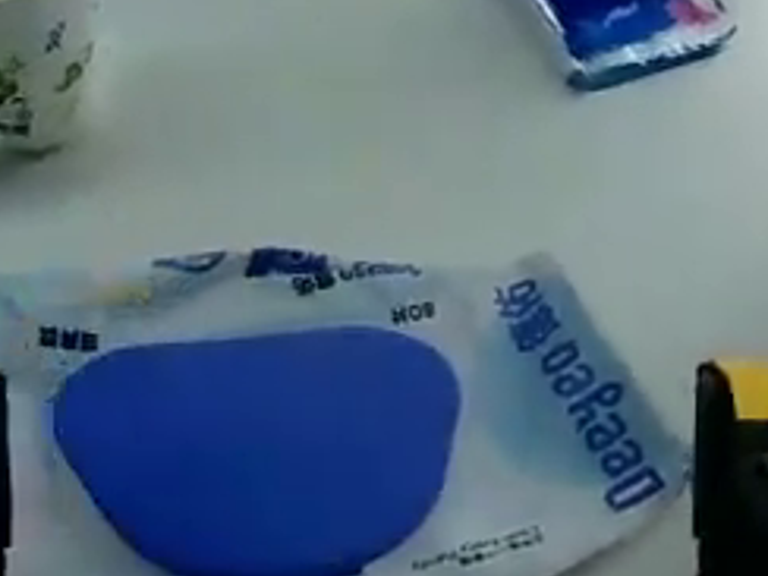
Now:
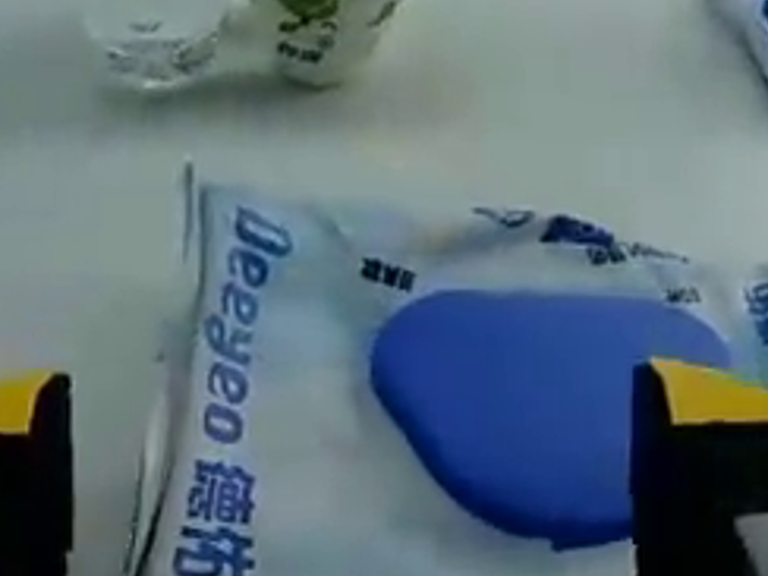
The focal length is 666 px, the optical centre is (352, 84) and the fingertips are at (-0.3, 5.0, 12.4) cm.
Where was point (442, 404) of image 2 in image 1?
[117, 463]
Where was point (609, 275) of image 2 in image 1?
[318, 303]
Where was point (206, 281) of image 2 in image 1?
out of view
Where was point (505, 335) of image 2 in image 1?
[191, 384]
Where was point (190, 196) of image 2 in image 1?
out of view
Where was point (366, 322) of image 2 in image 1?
[44, 390]
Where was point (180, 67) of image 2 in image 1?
out of view
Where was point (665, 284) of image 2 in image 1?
[390, 303]
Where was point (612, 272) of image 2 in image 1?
[321, 299]
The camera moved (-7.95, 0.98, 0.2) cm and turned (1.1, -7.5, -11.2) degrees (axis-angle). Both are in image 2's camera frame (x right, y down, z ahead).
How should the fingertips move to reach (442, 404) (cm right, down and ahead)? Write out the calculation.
In image 1: (117, 463)
Lens distortion: too large to triangulate
Estimated depth ≈ 14.1 cm
Right of the camera ≈ 2.1 cm
Down from the camera ≈ 7.4 cm
From the fingertips = (right, down, depth) − fingertips = (2.1, 7.4, 14.1) − (-0.3, 5.0, 12.4) = (2.4, 2.4, 1.7) cm
Between the fingers? no
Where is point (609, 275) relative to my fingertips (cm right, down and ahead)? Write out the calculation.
In image 1: (318, 303)
Lens distortion: too large to triangulate
Estimated depth ≈ 19.2 cm
Right of the camera ≈ 8.1 cm
Down from the camera ≈ 6.0 cm
From the fingertips = (right, down, depth) − fingertips = (8.1, 6.0, 19.2) − (-0.3, 5.0, 12.4) = (8.4, 1.0, 6.8) cm
Between the fingers? no
